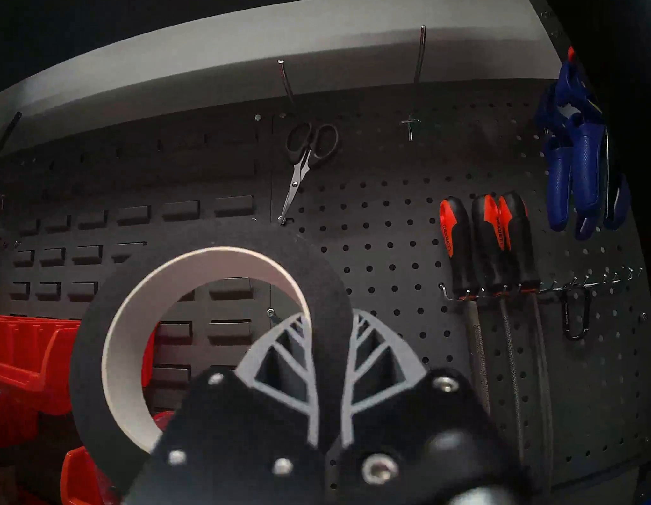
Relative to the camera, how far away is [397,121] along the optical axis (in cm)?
38.2

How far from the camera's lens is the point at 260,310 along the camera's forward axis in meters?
0.353

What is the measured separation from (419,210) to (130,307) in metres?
0.307

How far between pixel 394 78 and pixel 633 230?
438 mm

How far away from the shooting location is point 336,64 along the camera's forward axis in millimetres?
544

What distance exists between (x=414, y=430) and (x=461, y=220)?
289mm

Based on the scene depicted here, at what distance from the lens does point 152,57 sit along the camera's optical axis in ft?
1.997

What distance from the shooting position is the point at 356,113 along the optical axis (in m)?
0.392

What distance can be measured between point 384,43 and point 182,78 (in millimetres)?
410

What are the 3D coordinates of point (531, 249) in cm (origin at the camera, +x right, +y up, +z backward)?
(21.3, 0.1, -30.1)

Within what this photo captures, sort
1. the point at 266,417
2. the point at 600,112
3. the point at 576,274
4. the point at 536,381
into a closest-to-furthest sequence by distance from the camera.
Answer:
the point at 266,417 → the point at 600,112 → the point at 536,381 → the point at 576,274

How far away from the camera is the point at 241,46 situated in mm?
582

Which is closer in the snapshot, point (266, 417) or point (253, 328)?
point (266, 417)

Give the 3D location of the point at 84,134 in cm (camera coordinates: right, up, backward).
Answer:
(-39.4, 18.8, -44.5)

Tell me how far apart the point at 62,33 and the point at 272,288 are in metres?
0.581

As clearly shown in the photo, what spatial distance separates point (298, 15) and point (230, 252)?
670 millimetres

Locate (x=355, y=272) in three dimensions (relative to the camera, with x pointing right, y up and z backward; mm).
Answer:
(34, -23, -349)

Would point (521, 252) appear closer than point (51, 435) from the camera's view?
Yes

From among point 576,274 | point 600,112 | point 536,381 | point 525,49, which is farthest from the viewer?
point 525,49

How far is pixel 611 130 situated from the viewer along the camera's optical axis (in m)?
0.217

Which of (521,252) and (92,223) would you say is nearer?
(521,252)

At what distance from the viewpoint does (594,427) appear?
0.278 metres

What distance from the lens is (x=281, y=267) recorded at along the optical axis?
12.8 centimetres
